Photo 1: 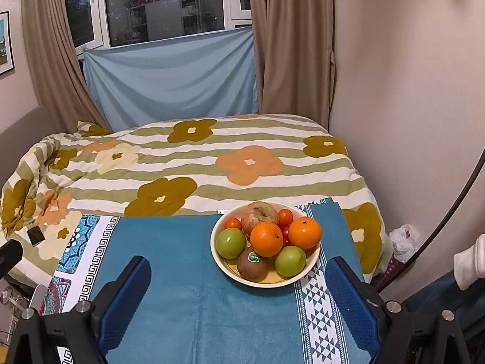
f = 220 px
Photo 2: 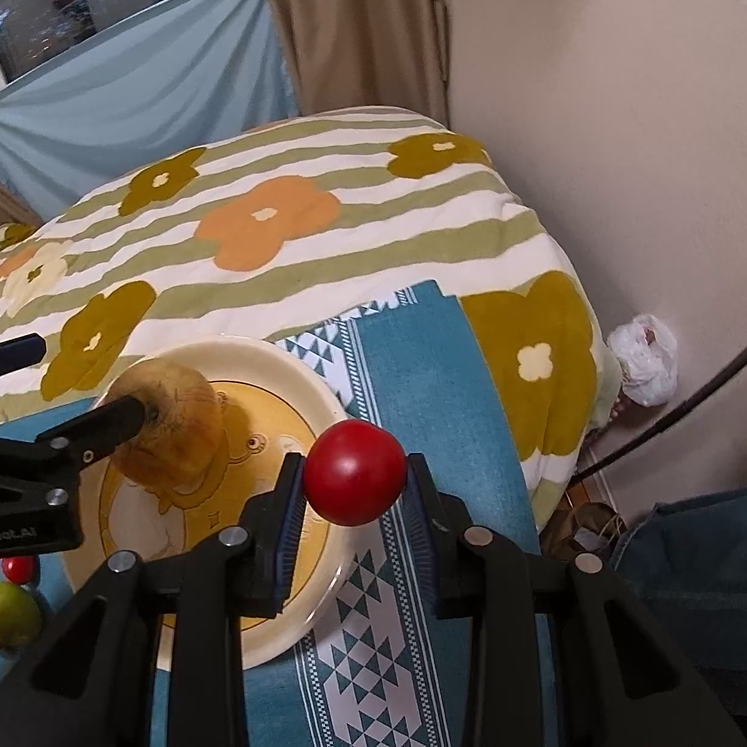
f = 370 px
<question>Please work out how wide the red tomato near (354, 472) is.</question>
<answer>Best guess: 2.9 cm.</answer>
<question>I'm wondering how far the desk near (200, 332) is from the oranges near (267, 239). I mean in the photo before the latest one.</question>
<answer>I'd say 18.5 cm.</answer>
